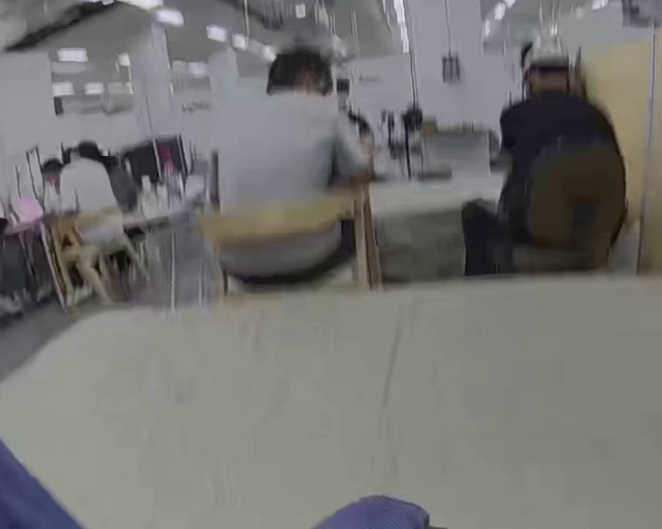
I want to know how far pixel 88,259 is from the camera.
=> 3.19 m
Could you check which is nearer to the camera, pixel 46,217 or pixel 259,404?
=> pixel 259,404
depth from camera for pixel 483,16
=> 5.84 m
How far apart, point to point, are pixel 584,242 and pixel 483,16?
=> 5.78 m
ok so pixel 30,182 and pixel 584,242, which one is further away from the camera in this shot
=> pixel 30,182
Please give distance of pixel 30,182 from pixel 46,217.
=> 2.18 m
Taking depth into account, what's the distance between pixel 259,404 and pixel 88,259?
=> 3.01 m
